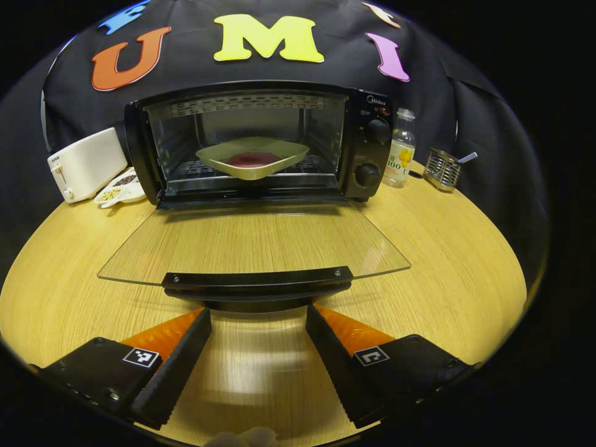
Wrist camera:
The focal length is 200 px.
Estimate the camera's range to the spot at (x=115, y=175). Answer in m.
Its depth is about 0.317 m.

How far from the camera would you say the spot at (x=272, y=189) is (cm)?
Somewhere near 24.0 cm.

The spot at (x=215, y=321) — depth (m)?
Its depth is about 0.131 m.

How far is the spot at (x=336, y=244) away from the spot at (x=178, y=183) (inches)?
About 8.4 in, straight-line.

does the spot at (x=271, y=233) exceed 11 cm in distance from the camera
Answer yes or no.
yes

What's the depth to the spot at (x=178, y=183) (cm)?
Somewhere near 21.8 cm.

